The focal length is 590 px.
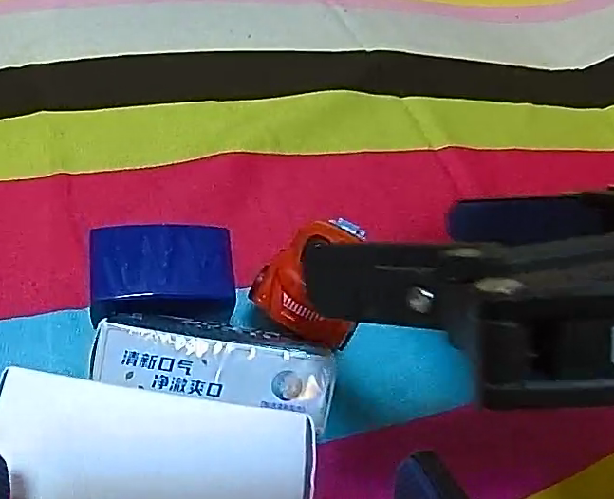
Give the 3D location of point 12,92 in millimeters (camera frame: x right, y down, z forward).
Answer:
(-140, -80, 253)

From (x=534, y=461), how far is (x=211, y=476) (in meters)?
0.138

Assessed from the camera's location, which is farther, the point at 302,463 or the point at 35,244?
the point at 35,244

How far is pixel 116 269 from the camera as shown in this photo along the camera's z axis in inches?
7.13

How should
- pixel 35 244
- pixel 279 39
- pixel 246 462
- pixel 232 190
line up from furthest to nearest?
pixel 279 39
pixel 232 190
pixel 35 244
pixel 246 462

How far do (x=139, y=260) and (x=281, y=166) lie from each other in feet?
0.321

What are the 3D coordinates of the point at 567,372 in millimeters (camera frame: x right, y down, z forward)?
(46, 20, 92)

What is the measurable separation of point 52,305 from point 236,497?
10.3cm

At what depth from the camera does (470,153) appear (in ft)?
1.022

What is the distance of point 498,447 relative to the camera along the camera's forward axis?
206 mm

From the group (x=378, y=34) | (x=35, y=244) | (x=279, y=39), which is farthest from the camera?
(x=378, y=34)

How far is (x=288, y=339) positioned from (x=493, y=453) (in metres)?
0.096

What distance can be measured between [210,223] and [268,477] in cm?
12.1

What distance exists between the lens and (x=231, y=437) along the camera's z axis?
141 millimetres

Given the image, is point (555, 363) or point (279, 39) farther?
point (279, 39)

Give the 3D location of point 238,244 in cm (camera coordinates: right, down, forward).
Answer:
(-2.7, -0.2, 23.0)

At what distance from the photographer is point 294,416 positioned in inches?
5.86

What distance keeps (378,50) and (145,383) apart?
27.1 centimetres

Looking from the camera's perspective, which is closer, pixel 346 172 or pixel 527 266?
pixel 527 266

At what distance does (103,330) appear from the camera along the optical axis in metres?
0.154

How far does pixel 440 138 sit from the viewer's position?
31.1 cm

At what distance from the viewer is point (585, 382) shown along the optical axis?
91 millimetres

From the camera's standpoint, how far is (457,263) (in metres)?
0.115
